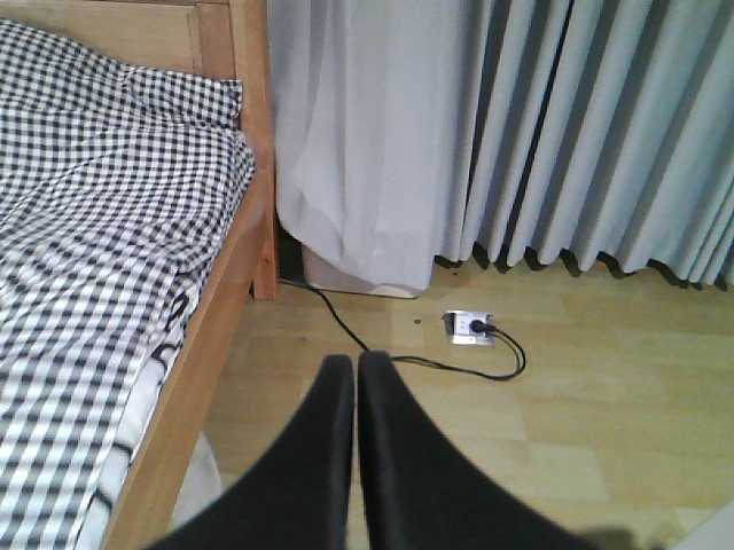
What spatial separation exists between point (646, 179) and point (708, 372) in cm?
52.0

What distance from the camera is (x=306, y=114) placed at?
1280 mm

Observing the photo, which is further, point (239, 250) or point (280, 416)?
point (280, 416)

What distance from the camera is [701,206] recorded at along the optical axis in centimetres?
154.6

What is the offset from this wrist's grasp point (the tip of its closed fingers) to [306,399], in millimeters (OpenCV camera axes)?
(-8, -5, -26)

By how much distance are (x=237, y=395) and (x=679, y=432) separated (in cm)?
96.9

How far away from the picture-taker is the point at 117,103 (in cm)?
102.7

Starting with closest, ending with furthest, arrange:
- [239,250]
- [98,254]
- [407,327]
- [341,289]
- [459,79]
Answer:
[98,254] → [239,250] → [459,79] → [407,327] → [341,289]

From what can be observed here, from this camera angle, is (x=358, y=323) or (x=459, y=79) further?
(x=358, y=323)

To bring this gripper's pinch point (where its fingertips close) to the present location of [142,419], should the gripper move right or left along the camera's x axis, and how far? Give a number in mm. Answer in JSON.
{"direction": "left", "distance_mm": 238}

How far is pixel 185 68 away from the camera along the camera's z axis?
111.5 centimetres

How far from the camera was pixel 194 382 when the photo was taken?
844 mm

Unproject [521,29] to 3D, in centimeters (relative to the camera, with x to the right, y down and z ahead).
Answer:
(38.3, -51.0, 131.3)

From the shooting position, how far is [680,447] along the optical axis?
121.5cm

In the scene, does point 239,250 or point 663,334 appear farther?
point 663,334

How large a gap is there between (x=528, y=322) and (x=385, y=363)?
58.70 inches

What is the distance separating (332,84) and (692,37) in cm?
84.9

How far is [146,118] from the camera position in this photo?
1.031 m

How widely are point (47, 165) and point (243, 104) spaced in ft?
1.265

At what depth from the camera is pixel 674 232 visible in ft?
5.326

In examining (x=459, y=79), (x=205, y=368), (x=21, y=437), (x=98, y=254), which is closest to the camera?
(x=21, y=437)

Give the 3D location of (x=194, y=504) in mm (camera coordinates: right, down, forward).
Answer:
(-256, 407, 912)

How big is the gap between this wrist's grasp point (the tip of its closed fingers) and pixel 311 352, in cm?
127.8

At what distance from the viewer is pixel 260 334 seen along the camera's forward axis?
1420 millimetres

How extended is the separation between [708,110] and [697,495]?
0.889 meters

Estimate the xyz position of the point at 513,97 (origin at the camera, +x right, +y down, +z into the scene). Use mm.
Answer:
(399, -385, 1432)

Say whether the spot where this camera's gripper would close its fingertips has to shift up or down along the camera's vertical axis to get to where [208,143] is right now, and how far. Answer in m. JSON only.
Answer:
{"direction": "up", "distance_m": 0.222}
